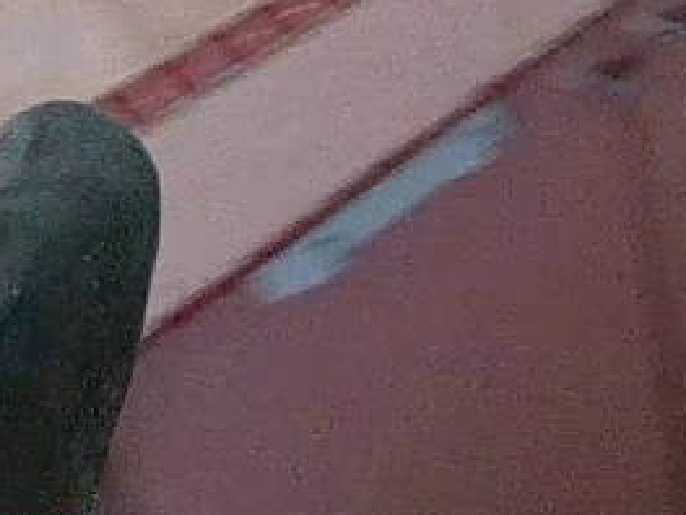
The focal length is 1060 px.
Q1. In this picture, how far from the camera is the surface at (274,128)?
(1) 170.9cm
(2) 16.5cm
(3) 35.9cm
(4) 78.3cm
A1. 3

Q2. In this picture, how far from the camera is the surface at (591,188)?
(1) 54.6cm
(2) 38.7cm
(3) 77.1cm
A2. 1

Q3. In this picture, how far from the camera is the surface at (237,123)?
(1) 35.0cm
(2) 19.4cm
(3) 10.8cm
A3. 1

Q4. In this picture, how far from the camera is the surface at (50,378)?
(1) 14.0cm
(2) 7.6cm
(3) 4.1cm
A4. 2

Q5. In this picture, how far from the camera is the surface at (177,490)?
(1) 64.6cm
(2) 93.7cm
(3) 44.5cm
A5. 3

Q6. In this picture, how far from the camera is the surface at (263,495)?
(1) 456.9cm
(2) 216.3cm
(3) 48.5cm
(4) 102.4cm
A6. 3

